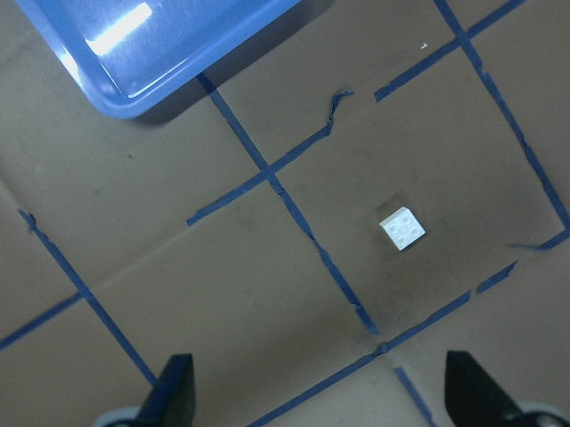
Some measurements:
Operator: How far off are the gripper fingertips from the blue tray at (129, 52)?
A. 57 cm B. 38 cm
Robot: B
